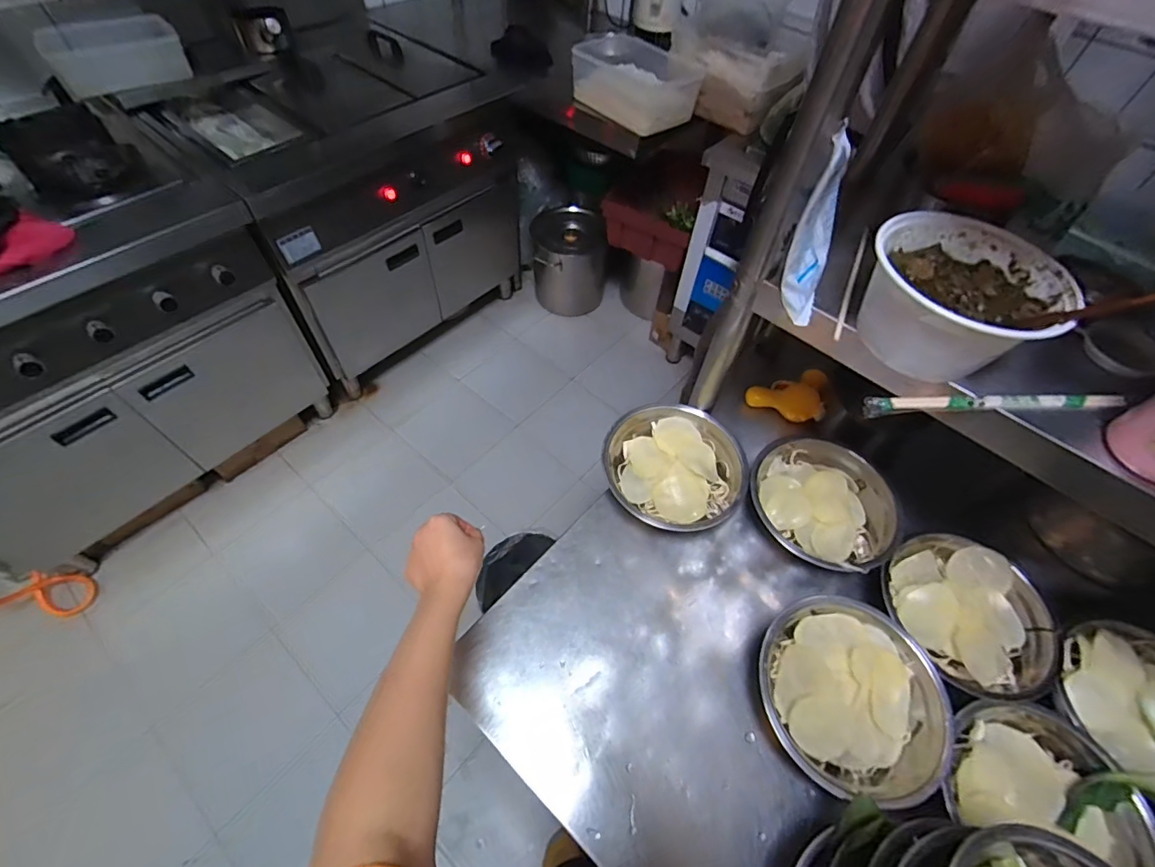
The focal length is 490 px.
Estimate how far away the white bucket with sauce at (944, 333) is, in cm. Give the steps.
Edges: (861, 303), (1084, 303)
True span ≈ 20.3 cm
Span in the image = 1084 - 861 = 223 px
Distance = focal length × true span / span in the image = 490 × 20.3 / 223 = 44.6 cm
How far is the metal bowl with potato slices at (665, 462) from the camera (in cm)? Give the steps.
Edges: (603, 468), (747, 468)
True span ≈ 20.1 cm
Span in the image = 747 - 603 = 144 px
Distance = focal length × true span / span in the image = 490 × 20.1 / 144 = 68.4 cm
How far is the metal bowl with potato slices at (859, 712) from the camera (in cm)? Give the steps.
Edges: (845, 596), (845, 800)
True span ≈ 22.3 cm
Span in the image = 800 - 596 = 204 px
Distance = focal length × true span / span in the image = 490 × 22.3 / 204 = 53.6 cm
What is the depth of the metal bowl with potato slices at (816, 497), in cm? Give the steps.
Edges: (754, 505), (898, 505)
True span ≈ 19.7 cm
Span in the image = 898 - 754 = 144 px
Distance = focal length × true span / span in the image = 490 × 19.7 / 144 = 67.0 cm
